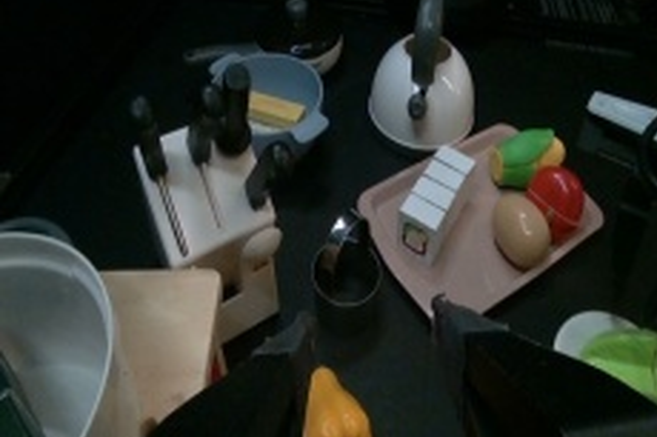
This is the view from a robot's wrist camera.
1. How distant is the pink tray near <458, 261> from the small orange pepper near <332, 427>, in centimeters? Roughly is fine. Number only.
19
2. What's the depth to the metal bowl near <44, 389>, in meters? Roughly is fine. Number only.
0.21
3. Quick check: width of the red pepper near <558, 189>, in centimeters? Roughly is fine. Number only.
4
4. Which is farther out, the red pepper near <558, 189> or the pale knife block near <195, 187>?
red pepper
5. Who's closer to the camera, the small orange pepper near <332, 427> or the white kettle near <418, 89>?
small orange pepper
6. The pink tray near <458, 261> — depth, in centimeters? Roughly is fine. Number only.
42
